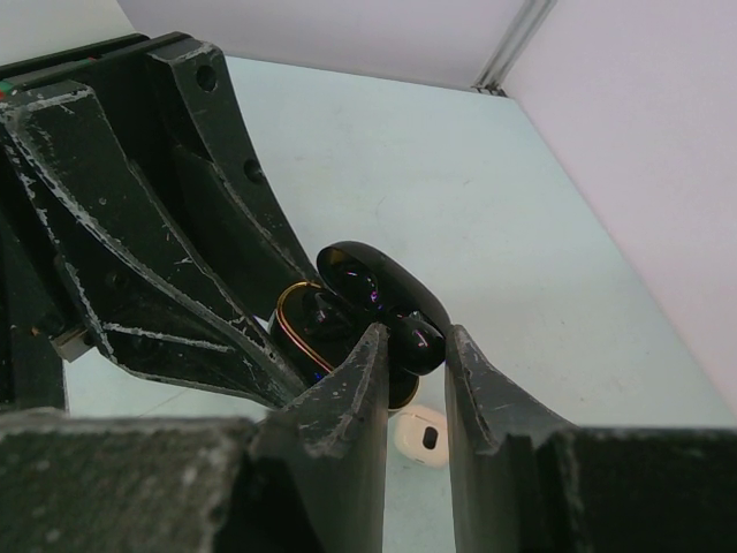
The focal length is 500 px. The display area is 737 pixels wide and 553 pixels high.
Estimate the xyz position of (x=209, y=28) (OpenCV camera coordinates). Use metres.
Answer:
(-0.210, -0.330, 0.680)

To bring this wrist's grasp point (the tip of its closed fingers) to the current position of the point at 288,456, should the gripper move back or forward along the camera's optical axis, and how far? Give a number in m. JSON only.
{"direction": "back", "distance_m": 0.106}

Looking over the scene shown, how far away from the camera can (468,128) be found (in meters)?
0.754

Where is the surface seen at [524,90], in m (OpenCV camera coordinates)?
(0.280, -0.333, 0.861)

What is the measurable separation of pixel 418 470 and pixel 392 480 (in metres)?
0.026

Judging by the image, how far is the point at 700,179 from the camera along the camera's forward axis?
614mm

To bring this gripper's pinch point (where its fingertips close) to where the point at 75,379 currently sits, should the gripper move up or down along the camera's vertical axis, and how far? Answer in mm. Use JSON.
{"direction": "down", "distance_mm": 52}

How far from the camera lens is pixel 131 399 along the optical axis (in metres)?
0.363

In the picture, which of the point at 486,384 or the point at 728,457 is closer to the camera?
the point at 728,457

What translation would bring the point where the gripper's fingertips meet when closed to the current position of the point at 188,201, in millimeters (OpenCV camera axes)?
(-79, -45, 37)

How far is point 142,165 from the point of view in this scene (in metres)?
0.168

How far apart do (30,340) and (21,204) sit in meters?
0.267

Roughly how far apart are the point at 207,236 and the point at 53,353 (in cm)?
25.2

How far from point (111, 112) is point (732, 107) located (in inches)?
27.37

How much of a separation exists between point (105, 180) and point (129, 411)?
264 millimetres

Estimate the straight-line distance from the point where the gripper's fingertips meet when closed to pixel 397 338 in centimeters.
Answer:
0.6

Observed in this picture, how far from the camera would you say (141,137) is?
0.539 ft

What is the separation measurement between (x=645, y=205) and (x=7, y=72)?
0.740 meters

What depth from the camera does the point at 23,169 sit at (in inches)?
5.34

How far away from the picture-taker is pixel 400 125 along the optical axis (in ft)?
2.253

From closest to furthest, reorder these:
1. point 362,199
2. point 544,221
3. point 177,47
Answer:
point 177,47, point 362,199, point 544,221

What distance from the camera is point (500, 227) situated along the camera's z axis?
25.17 inches

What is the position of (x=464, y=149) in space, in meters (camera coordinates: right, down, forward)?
(0.142, -0.186, 0.715)

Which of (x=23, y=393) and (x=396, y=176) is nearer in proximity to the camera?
(x=23, y=393)

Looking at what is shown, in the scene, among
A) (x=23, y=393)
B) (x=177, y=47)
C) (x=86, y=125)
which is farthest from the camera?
(x=23, y=393)

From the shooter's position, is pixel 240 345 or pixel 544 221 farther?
pixel 544 221

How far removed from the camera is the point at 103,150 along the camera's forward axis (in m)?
0.139
